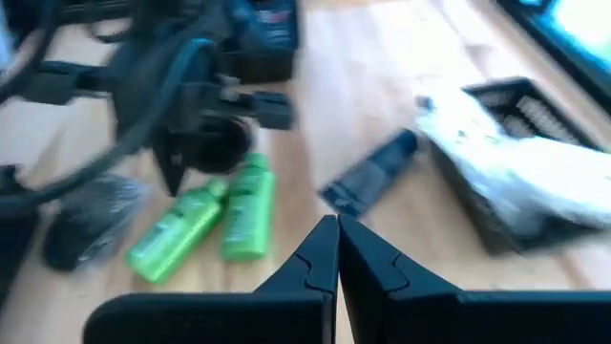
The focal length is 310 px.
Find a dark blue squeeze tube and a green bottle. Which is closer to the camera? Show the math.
Dark blue squeeze tube: at (355, 191), depth ≈ 27.9 cm
Green bottle: at (156, 257), depth ≈ 23.4 cm
Comparison: 23.4 < 27.9
Answer: green bottle
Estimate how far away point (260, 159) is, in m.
0.303
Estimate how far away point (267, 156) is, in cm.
31.8
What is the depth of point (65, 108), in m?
0.379
